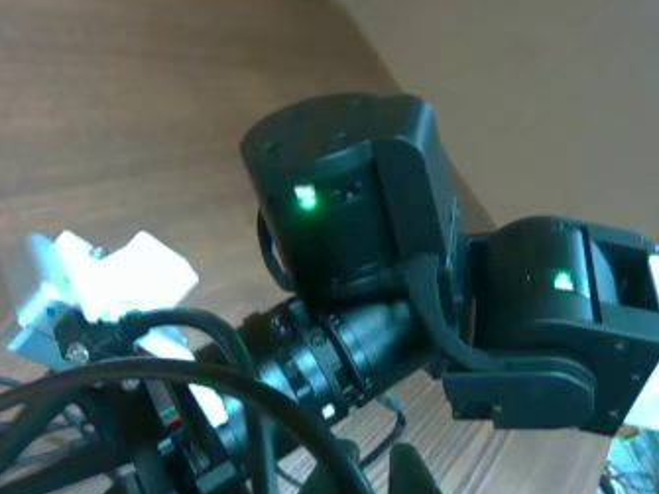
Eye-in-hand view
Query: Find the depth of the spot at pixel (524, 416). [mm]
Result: Somewhere near 231 millimetres.
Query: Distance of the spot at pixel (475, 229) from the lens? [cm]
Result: It's roughly 92.4 centimetres from the lens.
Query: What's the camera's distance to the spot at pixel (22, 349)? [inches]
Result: Approximately 7.4 inches.
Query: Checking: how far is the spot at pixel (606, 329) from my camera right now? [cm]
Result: The spot at pixel (606, 329) sits about 21.6 centimetres away.
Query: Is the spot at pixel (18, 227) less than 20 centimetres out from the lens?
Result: no
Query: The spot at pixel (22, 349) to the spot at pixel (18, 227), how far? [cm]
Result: approx 29.4 centimetres
